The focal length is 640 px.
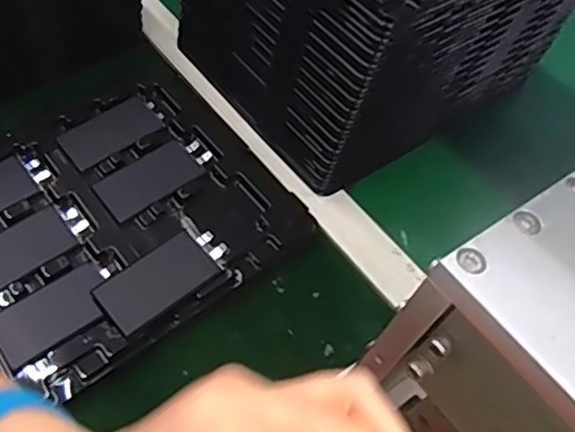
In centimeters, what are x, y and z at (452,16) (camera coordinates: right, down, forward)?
(10.8, -13.4, 44.3)

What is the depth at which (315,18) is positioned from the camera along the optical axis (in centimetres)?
45.0

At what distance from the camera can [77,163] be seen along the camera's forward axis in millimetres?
492

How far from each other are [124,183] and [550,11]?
1.252 ft

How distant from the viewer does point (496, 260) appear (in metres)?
0.239

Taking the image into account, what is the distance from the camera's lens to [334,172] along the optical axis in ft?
1.739

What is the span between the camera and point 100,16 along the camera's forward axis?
53.3 cm

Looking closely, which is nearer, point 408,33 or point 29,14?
point 408,33

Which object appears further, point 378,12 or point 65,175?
point 65,175

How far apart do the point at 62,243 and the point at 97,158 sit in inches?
3.25

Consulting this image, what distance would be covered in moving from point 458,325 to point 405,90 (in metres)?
0.267

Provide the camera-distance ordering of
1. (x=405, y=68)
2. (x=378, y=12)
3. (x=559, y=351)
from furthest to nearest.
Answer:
(x=405, y=68) > (x=378, y=12) > (x=559, y=351)

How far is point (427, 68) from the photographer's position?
0.484m

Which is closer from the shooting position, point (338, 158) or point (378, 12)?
point (378, 12)

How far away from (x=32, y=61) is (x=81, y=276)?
211 millimetres

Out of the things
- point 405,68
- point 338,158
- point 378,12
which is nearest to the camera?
point 378,12

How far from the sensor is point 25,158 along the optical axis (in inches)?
19.09

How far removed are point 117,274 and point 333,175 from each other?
0.643ft

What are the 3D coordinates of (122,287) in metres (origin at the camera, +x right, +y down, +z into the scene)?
(-0.115, 0.050, 0.437)

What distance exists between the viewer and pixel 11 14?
48.0cm

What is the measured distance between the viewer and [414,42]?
439 millimetres

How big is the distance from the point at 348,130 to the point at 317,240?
87 mm

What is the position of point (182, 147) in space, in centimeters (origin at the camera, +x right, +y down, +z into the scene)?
(-8.8, -5.8, 52.4)
